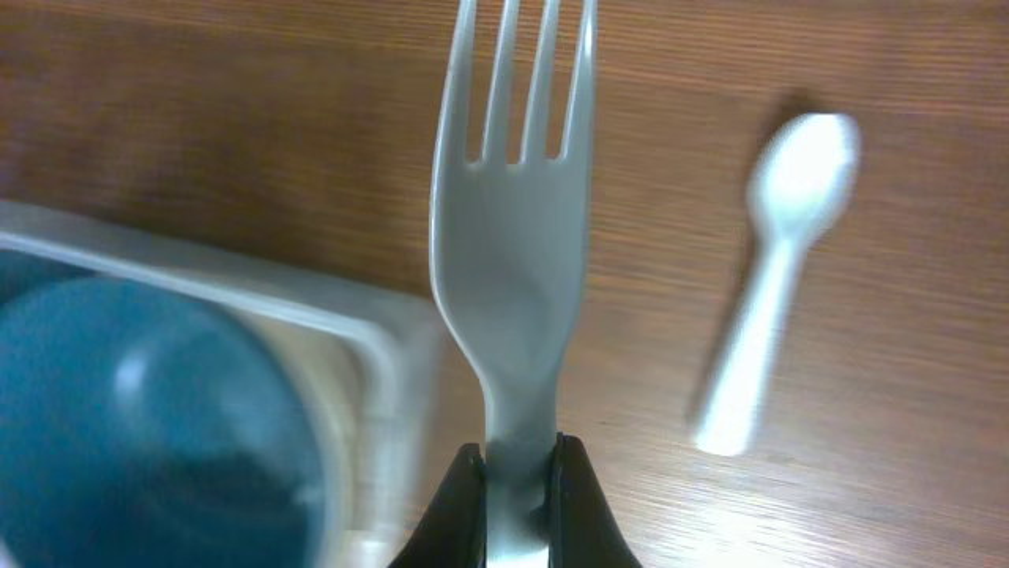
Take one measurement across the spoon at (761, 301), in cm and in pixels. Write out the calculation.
Physical size ≈ 16.0 cm
Opposite edges: (711, 453), (823, 115)
Size in pixels = √((823 − 711)² + (453 − 115)²) = 356 px
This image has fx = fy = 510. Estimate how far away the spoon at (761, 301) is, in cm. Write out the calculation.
Depth = focal length × physical size / size in pixels = 510 × 16.0 / 356 = 22.9 cm
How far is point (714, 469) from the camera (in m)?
0.256
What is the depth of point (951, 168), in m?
0.218
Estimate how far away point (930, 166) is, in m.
0.219
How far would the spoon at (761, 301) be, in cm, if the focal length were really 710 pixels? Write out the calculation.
Depth = focal length × physical size / size in pixels = 710 × 16.0 / 356 = 31.9 cm
